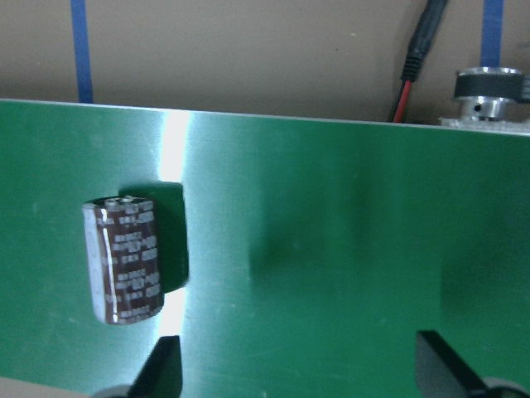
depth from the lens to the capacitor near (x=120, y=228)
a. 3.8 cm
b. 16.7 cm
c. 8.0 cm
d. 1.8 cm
b.
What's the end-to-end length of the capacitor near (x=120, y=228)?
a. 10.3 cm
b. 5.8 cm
b.
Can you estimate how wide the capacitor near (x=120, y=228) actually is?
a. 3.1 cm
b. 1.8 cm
a.
